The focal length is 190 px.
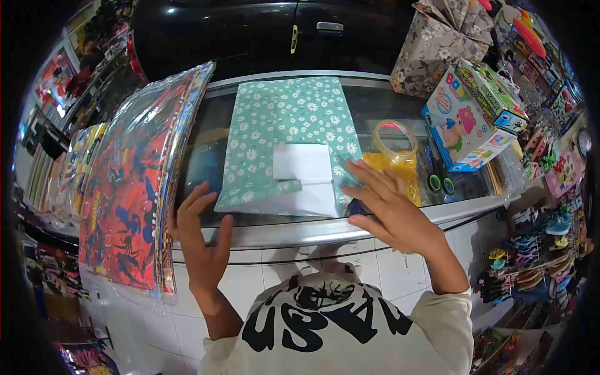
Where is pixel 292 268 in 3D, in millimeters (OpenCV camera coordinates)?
(-84, 499, 1216)

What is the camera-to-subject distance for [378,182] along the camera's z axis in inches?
9.27

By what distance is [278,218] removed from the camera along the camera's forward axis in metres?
0.371

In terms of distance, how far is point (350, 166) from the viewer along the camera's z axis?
0.841ft

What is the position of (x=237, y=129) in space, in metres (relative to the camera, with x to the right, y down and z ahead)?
(-0.120, -0.114, 0.317)

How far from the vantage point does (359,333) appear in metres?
0.181

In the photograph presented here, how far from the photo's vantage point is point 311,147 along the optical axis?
0.970ft

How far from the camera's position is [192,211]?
19.0cm

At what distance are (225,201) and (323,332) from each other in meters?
0.208

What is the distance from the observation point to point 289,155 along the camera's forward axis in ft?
0.938

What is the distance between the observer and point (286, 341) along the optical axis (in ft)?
0.593

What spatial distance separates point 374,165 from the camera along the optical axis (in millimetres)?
490

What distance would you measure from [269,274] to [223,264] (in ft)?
3.542

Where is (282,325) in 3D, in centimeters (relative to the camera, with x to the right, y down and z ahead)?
(-3.0, 17.2, 20.6)
